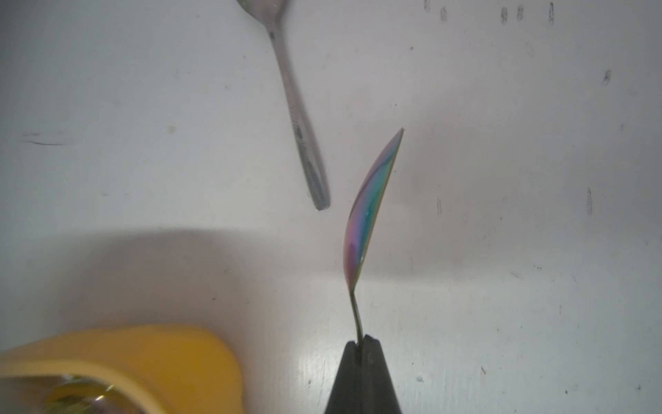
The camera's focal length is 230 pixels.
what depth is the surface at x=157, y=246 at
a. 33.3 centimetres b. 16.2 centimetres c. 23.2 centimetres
b.
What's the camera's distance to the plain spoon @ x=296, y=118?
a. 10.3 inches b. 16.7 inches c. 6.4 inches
c.
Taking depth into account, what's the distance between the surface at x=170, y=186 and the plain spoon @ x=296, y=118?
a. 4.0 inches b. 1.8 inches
a.
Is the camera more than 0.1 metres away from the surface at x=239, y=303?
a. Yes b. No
a.
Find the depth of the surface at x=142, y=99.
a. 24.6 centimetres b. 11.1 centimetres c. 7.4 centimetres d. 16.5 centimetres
d.
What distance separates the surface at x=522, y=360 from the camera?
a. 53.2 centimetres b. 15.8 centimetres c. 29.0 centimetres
b.
